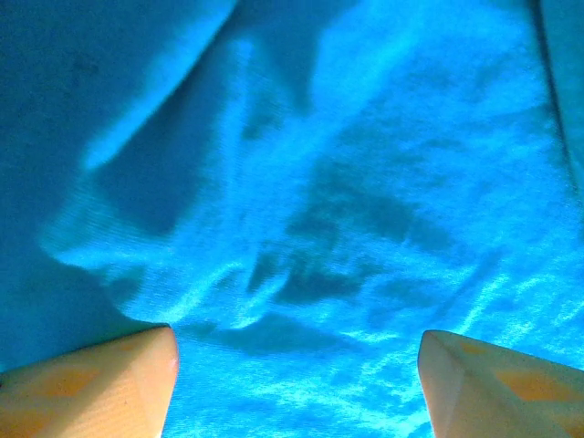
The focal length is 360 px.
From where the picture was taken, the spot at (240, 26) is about 81 mm away.
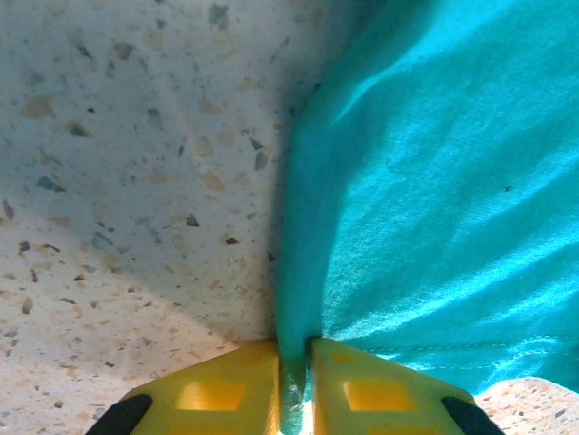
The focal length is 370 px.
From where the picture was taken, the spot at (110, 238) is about 67 mm away.
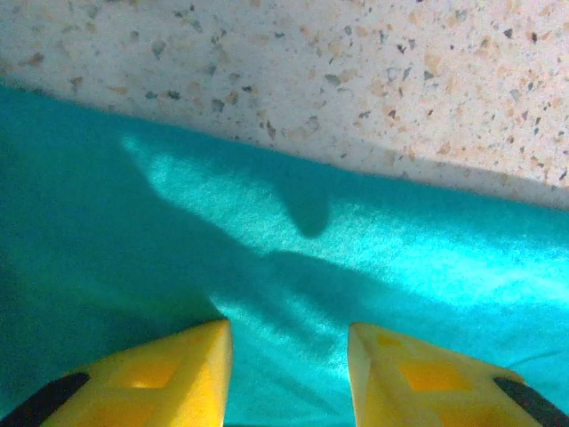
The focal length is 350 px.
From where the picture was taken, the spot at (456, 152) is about 99 mm away.
